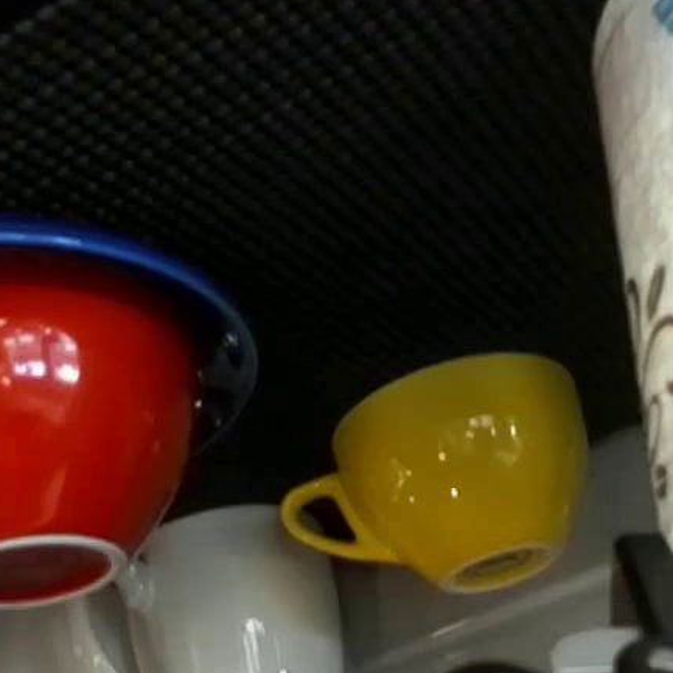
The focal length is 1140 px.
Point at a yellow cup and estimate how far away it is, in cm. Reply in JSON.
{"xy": [459, 446], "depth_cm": 38.1}
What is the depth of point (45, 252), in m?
0.251
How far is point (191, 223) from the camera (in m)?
0.280
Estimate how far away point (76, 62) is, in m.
0.226
